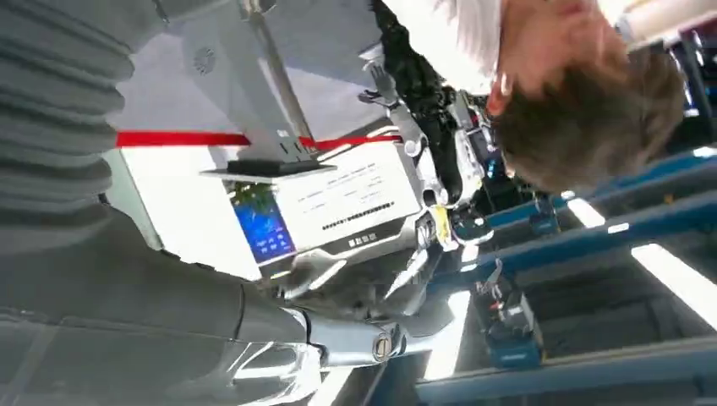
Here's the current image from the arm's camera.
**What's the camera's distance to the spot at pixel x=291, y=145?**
Somewhere near 138.2 cm.

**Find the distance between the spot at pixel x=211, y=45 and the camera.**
Close to 129.0 cm.

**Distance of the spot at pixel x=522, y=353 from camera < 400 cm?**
yes

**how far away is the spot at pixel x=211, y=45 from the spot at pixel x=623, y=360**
It comes to 234.0 cm.

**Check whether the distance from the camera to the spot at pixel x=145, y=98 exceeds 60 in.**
yes

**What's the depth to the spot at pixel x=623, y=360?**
180.7 cm.

